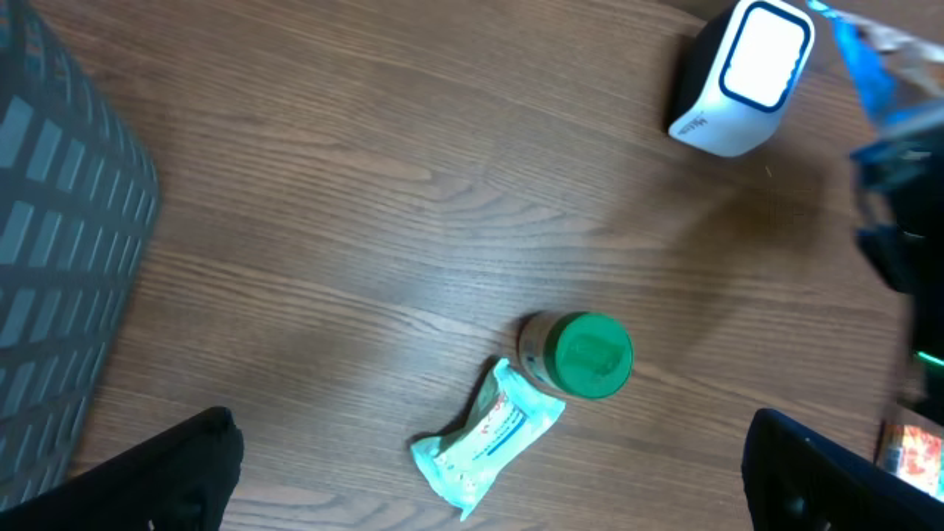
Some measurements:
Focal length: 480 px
With respect to the fingers, the dark ribbed bin at <80, 204> is located on the left.
The fingertips would come level with the dark ribbed bin at <80, 204> after a forward move of 7 inches.
